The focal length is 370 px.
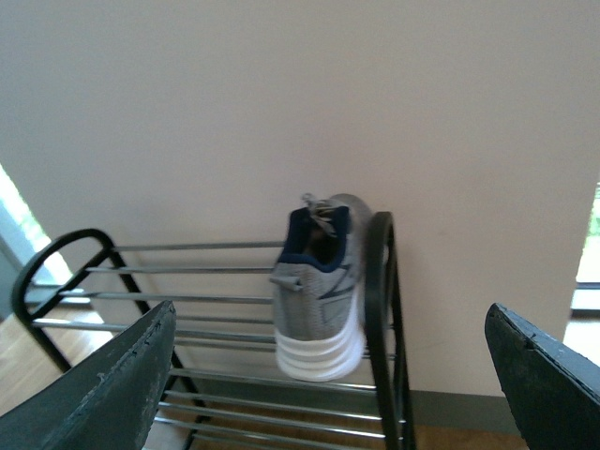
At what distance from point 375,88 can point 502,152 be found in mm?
169

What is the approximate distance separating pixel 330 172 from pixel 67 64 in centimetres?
38.1

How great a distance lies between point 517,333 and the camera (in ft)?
0.28

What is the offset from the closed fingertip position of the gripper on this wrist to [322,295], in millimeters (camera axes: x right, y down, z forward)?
(10, 29, 190)

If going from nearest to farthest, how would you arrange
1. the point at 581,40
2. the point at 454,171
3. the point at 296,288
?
the point at 296,288 < the point at 581,40 < the point at 454,171

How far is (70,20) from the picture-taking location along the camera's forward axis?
465mm

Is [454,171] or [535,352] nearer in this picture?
[535,352]

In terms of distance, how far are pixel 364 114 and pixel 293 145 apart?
0.321 ft

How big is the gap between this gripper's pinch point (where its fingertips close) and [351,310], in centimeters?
22.8

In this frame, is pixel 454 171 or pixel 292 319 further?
pixel 454 171

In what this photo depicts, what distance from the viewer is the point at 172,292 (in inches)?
26.92

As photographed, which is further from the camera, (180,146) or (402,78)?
(180,146)

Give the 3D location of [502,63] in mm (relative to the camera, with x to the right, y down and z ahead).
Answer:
(213, -174, 388)

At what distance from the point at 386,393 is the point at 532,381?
1.166ft

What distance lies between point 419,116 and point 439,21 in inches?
3.89

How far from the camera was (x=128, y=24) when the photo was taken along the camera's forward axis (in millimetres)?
450

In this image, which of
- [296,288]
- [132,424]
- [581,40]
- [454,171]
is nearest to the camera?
[132,424]

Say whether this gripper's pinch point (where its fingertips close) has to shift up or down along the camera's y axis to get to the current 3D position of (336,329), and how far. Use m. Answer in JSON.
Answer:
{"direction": "down", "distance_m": 0.058}

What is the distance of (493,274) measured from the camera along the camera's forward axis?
531mm

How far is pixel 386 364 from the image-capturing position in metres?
0.37

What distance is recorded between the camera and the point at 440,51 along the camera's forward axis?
0.39m

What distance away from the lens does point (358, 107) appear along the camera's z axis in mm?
442

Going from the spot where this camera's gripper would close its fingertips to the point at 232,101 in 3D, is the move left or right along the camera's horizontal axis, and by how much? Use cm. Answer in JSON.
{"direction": "left", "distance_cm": 9.3}

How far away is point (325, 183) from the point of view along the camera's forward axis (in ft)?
1.66

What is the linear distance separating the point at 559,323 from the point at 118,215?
714 mm

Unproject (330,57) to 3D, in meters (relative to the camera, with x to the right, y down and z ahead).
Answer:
(0.034, -0.194, 0.420)

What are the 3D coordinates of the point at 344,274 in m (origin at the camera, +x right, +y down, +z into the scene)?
(0.037, 0.038, 0.314)
